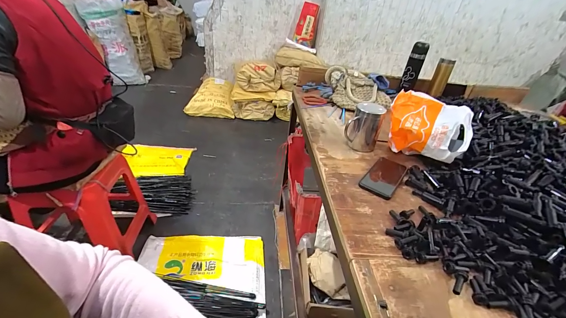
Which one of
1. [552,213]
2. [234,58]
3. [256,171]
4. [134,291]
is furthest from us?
[234,58]

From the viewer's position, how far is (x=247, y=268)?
1.17 m

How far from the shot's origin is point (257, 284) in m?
1.11

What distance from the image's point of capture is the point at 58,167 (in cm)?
77.6

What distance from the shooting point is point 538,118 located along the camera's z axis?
830 mm

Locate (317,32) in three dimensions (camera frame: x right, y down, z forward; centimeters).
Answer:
(32.9, -119.1, 241.7)

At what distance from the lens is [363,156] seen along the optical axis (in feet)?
2.29

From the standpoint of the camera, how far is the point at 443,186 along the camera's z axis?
1.894 ft

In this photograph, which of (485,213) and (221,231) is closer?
(485,213)

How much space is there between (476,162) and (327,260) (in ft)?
1.85

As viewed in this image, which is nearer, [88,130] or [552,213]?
[552,213]

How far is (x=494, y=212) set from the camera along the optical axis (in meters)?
0.49

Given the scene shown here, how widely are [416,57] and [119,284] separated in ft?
3.87

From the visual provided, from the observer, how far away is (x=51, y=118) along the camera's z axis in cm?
73.0

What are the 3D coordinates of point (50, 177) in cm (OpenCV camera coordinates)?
(-71.3, 5.7, 78.7)

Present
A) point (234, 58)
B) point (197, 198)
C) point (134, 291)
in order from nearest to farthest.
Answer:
point (134, 291), point (197, 198), point (234, 58)

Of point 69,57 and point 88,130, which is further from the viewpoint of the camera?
point 88,130

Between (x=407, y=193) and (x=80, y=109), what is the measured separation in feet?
3.05

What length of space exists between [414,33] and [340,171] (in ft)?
7.49

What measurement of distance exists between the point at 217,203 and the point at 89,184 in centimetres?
66.5

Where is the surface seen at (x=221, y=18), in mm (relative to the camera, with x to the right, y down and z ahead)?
(-536, -1233, 2251)

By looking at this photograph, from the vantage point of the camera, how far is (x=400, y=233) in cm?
46.0

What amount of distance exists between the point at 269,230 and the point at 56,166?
908mm
